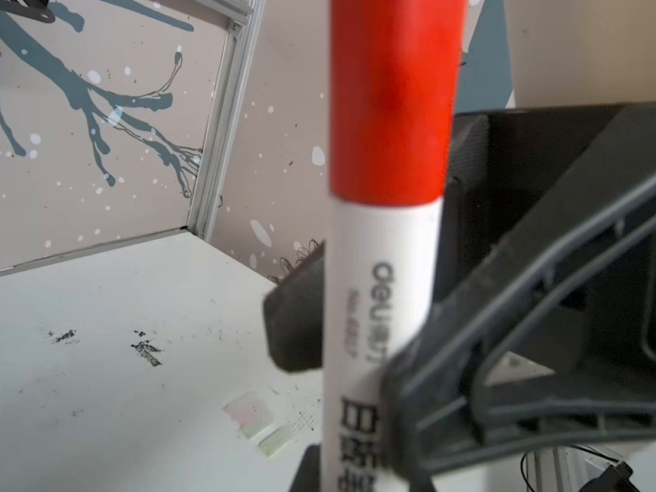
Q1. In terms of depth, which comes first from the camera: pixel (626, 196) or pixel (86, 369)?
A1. Going with pixel (626, 196).

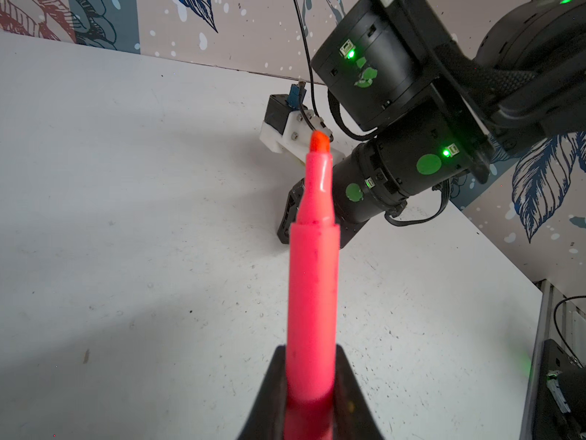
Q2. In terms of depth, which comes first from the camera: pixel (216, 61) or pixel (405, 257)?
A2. Going with pixel (405, 257).

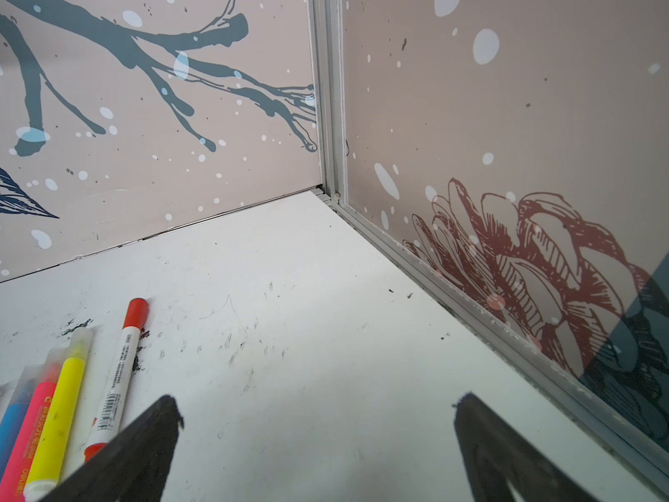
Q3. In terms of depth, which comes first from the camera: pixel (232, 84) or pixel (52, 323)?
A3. Going with pixel (52, 323).

